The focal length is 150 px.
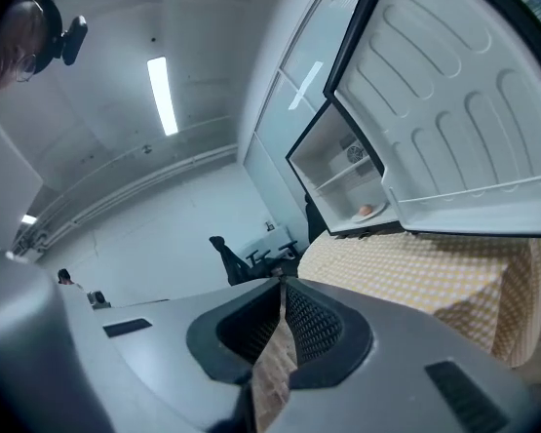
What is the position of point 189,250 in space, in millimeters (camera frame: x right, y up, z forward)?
(-1598, -673, 2740)

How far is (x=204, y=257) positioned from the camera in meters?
2.78

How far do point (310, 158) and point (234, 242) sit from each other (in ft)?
8.49

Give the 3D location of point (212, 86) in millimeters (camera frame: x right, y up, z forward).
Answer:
(-1101, 2331, 2051)

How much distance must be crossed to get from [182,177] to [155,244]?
148.2 centimetres

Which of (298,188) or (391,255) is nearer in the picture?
(391,255)

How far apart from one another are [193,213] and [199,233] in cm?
43.6

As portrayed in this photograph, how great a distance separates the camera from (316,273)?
492 mm

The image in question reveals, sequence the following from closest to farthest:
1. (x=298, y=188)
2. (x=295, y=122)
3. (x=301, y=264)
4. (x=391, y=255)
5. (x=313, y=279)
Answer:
1. (x=391, y=255)
2. (x=313, y=279)
3. (x=301, y=264)
4. (x=295, y=122)
5. (x=298, y=188)

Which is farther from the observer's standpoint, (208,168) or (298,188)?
(208,168)

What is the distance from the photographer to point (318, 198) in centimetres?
68.1

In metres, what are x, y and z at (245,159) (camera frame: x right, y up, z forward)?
(-0.558, 1.220, 3.030)

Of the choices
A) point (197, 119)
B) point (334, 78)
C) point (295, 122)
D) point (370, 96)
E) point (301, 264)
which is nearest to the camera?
point (370, 96)

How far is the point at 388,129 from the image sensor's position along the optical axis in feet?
0.72

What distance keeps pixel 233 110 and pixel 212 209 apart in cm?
201.0

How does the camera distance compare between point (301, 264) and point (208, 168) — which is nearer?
point (301, 264)

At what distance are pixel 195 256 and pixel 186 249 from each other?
231 millimetres

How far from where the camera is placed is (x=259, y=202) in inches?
127.00

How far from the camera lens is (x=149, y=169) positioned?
2.54 metres

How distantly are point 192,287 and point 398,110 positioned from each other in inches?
134.29

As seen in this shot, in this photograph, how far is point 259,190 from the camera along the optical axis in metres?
3.12

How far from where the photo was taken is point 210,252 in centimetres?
283.0

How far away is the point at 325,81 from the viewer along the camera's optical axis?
932 mm
